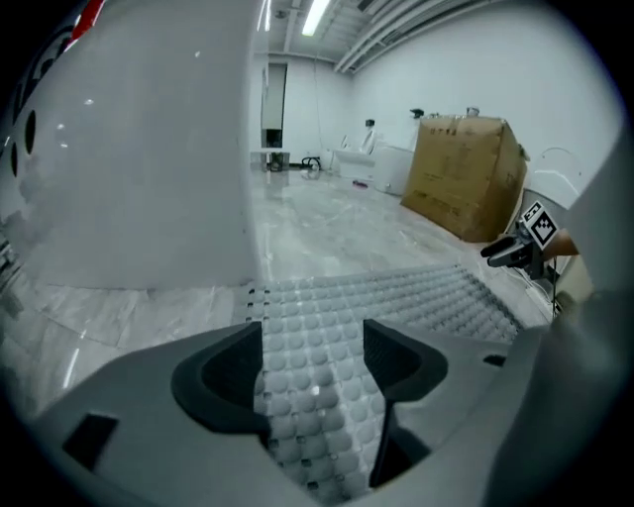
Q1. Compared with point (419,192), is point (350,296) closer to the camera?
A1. yes

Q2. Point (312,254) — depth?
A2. 14.9 in

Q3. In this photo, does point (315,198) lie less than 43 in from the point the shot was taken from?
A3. yes

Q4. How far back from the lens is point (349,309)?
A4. 9.7 in

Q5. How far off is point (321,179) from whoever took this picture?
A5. 64.9 in

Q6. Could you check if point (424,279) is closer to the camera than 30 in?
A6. yes

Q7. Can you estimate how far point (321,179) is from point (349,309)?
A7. 66.4 in

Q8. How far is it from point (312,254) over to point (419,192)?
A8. 35.1 in

